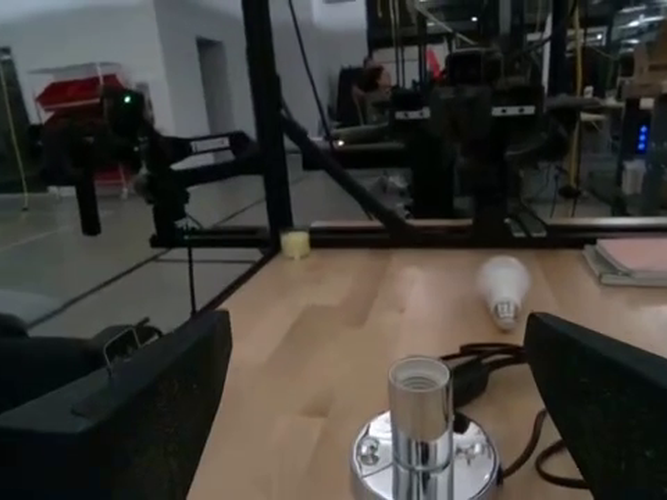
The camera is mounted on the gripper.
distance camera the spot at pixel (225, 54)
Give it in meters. 4.810m
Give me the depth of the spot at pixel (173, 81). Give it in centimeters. 422.0cm
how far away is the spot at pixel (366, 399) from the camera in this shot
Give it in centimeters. 40.3cm
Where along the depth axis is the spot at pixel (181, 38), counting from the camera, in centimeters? 427.1cm
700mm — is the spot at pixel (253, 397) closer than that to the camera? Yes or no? yes
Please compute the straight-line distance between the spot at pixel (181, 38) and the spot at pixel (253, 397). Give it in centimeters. 463.9cm
